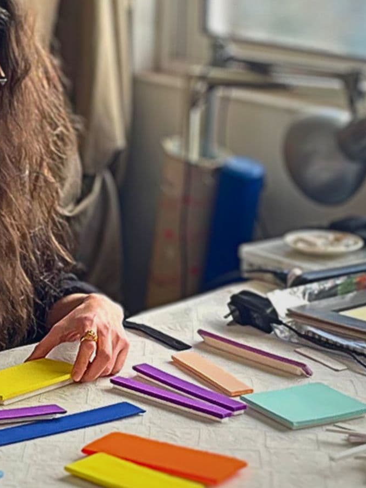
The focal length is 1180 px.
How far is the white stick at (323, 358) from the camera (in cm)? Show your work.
Opposite edges: (296, 347), (346, 370)
Physical size ≈ 7.8 cm
Size in the image = √((346 − 296)² + (370 − 347)²) = 55 px
Depth = focal length × physical size / size in the image = 1180 × 7.8 / 55 = 167.3 cm
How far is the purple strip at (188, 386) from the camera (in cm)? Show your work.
Opposite edges: (133, 366), (244, 410)
Physical size ≈ 15.6 cm
Size in the image = √((244 − 133)² + (410 − 366)²) = 119 px
Depth = focal length × physical size / size in the image = 1180 × 15.6 / 119 = 154.7 cm
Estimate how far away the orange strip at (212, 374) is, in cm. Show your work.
Opposite edges: (175, 353), (245, 394)
Physical size ≈ 11.0 cm
Size in the image = √((245 − 175)² + (394 − 353)²) = 81 px
Depth = focal length × physical size / size in the image = 1180 × 11.0 / 81 = 160.2 cm
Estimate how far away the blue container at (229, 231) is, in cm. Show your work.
Opposite edges: (241, 157), (224, 285)
Physical size ≈ 27.5 cm
Size in the image = √((241 − 224)² + (285 − 157)²) = 129 px
Depth = focal length × physical size / size in the image = 1180 × 27.5 / 129 = 251.6 cm
